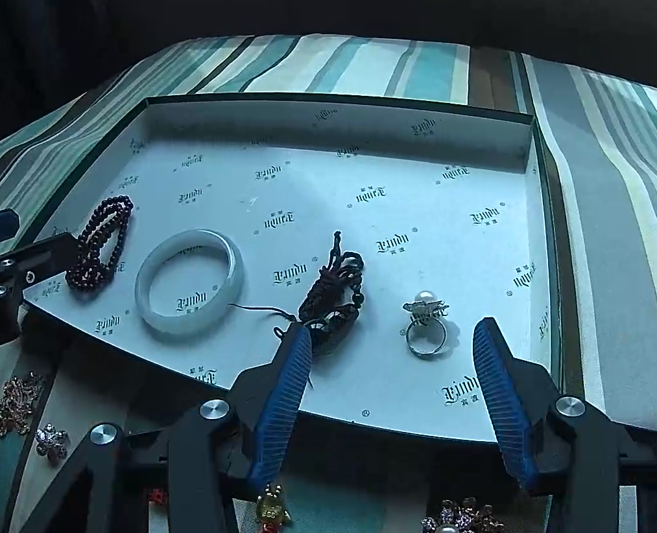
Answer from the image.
point [61, 98] vs point [310, 191], which is further away
point [61, 98]
Estimate depth: point [272, 225]. In mm, please.
244 mm
Which one is closer to the lens, point [405, 253] or point [328, 133], in this image?
point [405, 253]
the depth at point [275, 21] (mm)?
681 mm
I'm wondering how far point [405, 253] is from point [328, 133]. In mm, please.
124 mm
